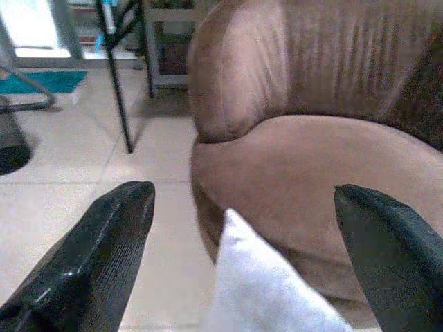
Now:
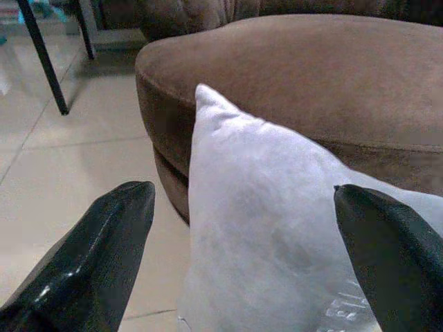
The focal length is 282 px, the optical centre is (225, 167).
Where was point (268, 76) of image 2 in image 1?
[271, 203]
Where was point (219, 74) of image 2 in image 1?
[242, 194]
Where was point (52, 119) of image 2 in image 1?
[121, 156]
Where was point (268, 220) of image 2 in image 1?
[251, 307]
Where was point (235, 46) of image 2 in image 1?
[256, 170]
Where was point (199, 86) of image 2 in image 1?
[228, 210]
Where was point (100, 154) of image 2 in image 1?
[156, 194]
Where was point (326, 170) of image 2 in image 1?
[280, 290]
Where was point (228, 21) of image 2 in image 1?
[259, 121]
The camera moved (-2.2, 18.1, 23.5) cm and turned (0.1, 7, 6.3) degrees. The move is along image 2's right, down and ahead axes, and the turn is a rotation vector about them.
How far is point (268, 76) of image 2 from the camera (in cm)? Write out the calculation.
Same point in image 1: (271, 203)
Lens distortion: small
With the camera's turn undone = (271, 203) rotated by (-0.1, -7, -6.3) degrees = (240, 200)
Shift in y = 200 - 76 = 124 px
Pixels from centre = 200 - 167 = 33 px
Depth = (focal length * move down - pixels from centre * move ahead) / shift = (282 * 18.1 - 33 * 23.5) / 124 = (5104.2 - 775.5) / 124 = 4328.7 / 124 = 34.9 cm
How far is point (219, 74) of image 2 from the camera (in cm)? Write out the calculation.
Same point in image 1: (242, 194)
Lens distortion: small
With the camera's turn undone = (242, 194) rotated by (-0.1, -7, -6.3) degrees = (210, 194)
Shift in y = 194 - 74 = 120 px
Pixels from centre = 194 - 167 = 27 px
Depth = (focal length * move down - pixels from centre * move ahead) / shift = (282 * 18.1 - 27 * 23.5) / 120 = (5104.2 - 634.5) / 120 = 4469.7 / 120 = 37.2 cm
